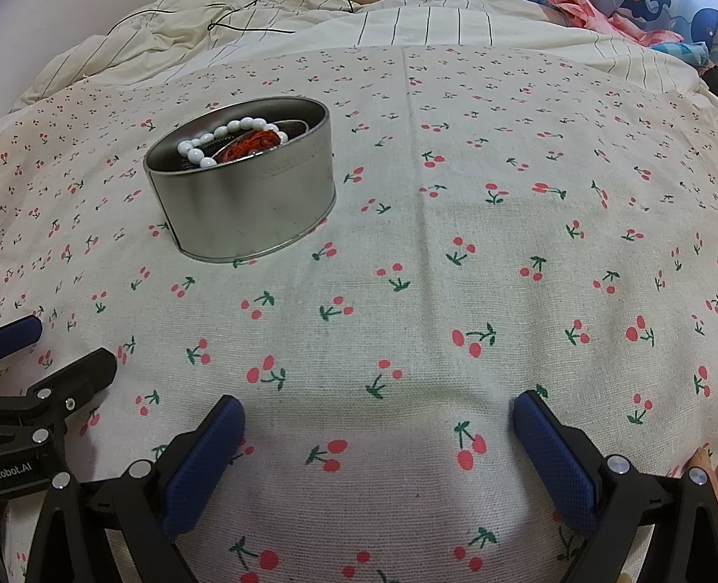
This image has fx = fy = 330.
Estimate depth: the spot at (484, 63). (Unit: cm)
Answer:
Depth: 29.8cm.
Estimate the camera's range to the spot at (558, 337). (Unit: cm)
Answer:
I'd say 10.4cm.
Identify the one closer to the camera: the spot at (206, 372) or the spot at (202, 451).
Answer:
The spot at (202, 451), it seems.
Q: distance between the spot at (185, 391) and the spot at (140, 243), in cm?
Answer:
Roughly 9.9cm.
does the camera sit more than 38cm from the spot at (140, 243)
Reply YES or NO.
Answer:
NO
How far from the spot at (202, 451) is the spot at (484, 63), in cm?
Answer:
~42.5cm
